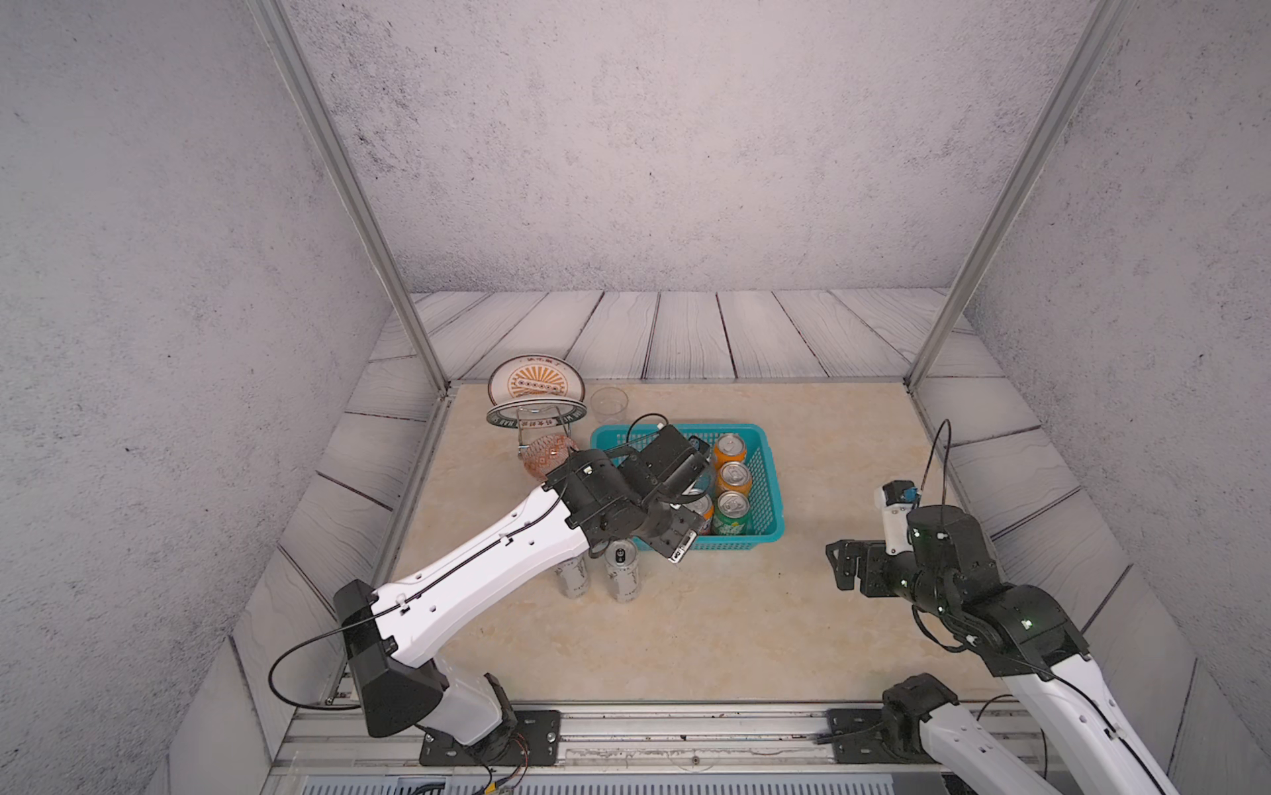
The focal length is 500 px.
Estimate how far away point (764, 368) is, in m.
1.243
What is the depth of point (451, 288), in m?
1.072
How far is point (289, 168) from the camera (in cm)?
76.3
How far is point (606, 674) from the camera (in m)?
0.812
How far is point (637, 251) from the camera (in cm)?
100.8
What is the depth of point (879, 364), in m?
1.239
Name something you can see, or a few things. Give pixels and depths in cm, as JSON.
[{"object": "green soda can", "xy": [733, 511], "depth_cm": 87.5}, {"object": "green rimmed flat plate", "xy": [534, 412], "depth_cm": 99.7}, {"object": "upright plate with sunburst", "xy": [525, 375], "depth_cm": 103.1}, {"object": "metal wire plate rack", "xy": [560, 423], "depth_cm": 107.3}, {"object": "clear drinking glass", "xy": [610, 403], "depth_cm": 113.5}]
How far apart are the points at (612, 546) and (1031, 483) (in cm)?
75.6
